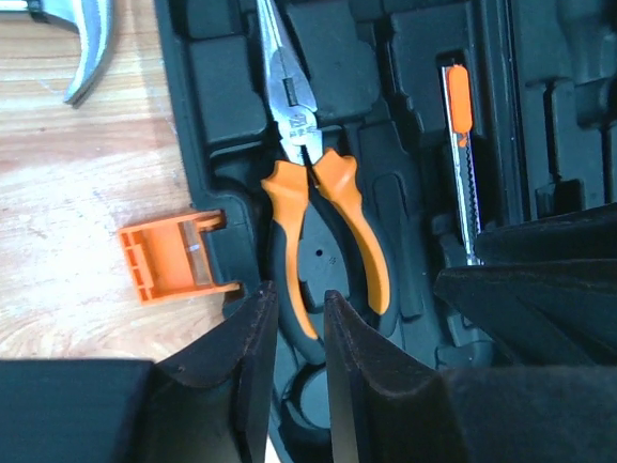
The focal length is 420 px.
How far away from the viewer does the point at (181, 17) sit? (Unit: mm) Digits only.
167
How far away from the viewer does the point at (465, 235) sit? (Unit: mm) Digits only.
212
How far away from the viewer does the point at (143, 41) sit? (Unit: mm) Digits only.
181
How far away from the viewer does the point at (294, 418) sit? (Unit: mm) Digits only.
200
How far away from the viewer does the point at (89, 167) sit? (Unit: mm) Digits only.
181
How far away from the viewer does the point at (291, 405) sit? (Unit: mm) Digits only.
198
